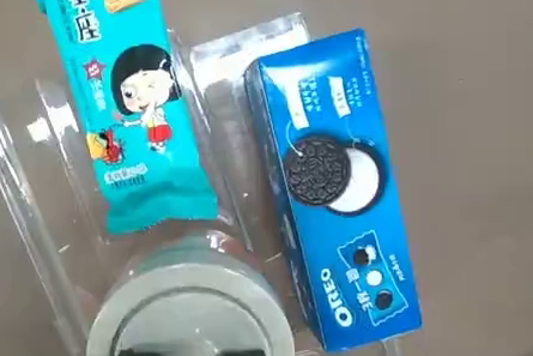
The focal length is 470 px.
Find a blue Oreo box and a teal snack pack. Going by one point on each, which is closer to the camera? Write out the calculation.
Blue Oreo box: at (312, 94), depth ~ 24.7 cm
Teal snack pack: at (100, 0), depth ~ 19.4 cm
Depths: 19.4 < 24.7
Closer to the camera: teal snack pack
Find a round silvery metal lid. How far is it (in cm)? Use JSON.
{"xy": [189, 309], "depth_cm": 16.0}
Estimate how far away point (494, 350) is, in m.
0.376
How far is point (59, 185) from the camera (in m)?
0.325
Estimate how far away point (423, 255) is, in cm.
35.7
